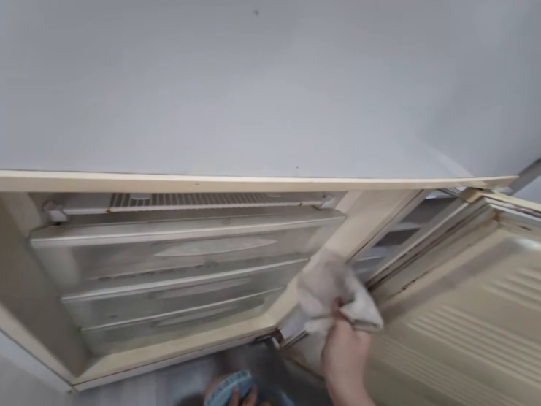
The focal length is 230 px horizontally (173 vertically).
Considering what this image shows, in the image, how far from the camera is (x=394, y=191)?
0.324 meters

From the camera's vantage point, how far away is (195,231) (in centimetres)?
26.7

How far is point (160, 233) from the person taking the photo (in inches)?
9.74

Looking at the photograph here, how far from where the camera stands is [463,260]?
0.967 ft

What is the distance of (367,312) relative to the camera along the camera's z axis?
0.322 m

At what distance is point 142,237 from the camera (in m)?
0.237

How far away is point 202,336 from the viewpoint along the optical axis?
1.960 feet

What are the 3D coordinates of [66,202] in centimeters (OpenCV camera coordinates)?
(-23.0, 0.0, 23.1)

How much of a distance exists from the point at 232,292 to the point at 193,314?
9.9cm

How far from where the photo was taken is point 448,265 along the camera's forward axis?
0.308m

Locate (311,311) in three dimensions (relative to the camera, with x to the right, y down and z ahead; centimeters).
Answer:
(6.1, 22.6, 40.0)

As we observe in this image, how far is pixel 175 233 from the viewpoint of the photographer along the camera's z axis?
0.837 feet

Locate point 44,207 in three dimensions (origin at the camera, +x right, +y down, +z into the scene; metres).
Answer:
(-0.229, 0.007, 0.206)
